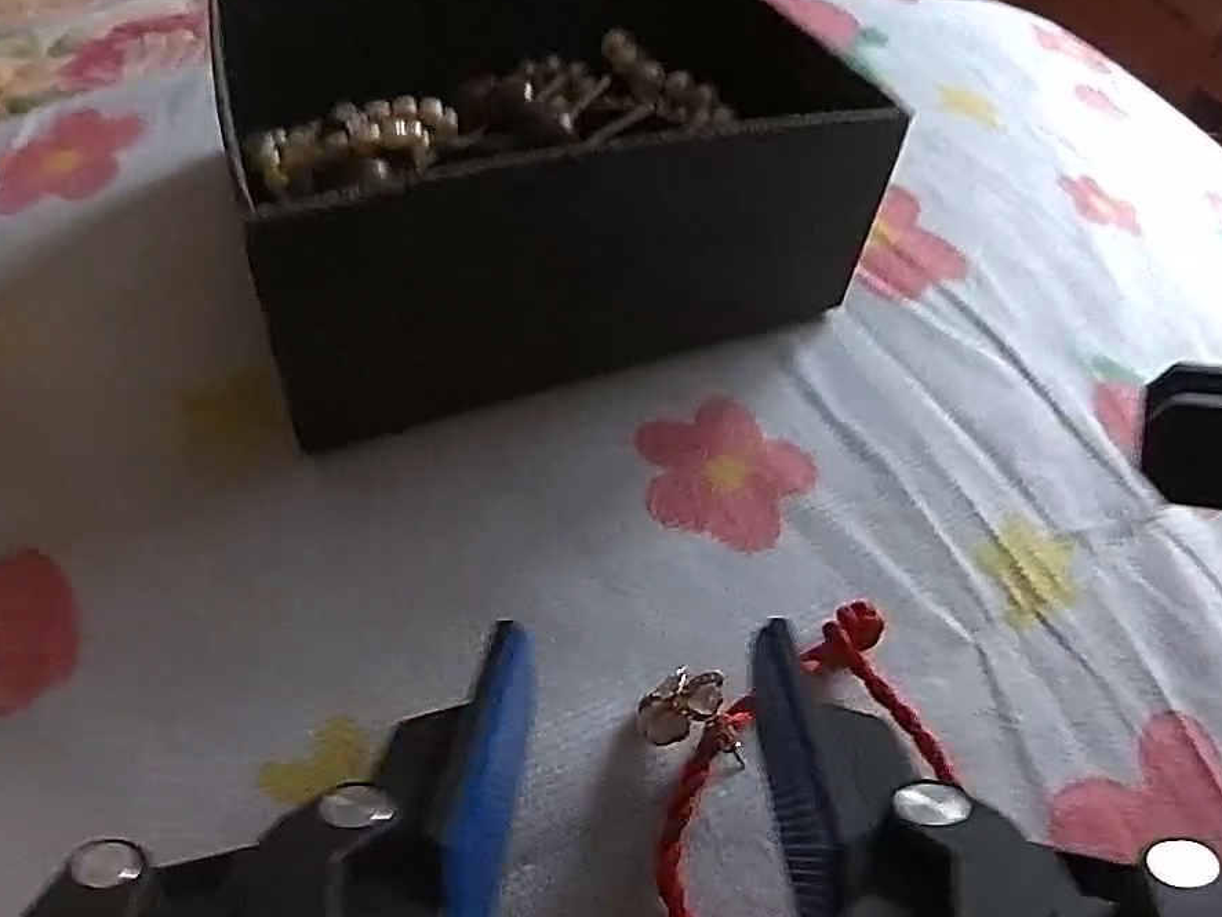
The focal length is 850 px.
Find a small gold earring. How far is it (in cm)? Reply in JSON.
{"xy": [680, 703], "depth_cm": 12.7}
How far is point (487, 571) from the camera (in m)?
0.144
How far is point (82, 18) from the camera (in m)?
0.837
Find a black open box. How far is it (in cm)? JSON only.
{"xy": [563, 268], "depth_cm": 14.7}
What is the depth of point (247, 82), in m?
0.195
